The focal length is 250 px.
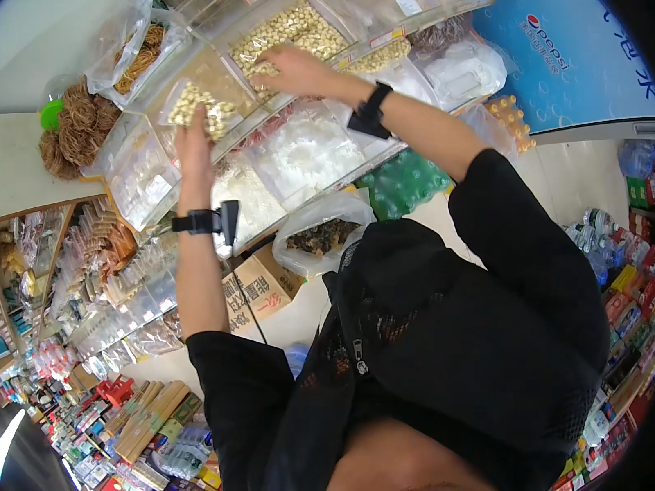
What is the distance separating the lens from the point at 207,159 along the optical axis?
13.07 inches

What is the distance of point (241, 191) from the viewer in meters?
0.77

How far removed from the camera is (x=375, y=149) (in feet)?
2.23

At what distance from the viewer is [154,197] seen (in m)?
0.49

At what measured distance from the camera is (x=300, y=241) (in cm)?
86.4

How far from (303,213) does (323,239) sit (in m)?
0.11

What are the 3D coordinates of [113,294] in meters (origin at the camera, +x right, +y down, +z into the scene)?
(-0.901, 0.217, 0.770)

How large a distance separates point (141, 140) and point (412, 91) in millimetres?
779

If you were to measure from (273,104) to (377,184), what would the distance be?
48.0cm

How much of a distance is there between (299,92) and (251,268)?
1.813 feet

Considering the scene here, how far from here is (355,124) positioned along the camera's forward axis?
1.159 ft

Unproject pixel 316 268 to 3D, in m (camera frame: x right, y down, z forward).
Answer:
(-0.035, 0.070, 0.778)

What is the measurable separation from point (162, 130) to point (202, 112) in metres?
0.20

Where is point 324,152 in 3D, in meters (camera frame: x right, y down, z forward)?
(-0.006, -0.272, 0.701)

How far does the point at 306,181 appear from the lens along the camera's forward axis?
723 mm

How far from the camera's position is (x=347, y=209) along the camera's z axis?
0.71 metres

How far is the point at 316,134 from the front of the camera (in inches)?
28.21

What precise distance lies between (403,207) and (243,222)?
1.787ft
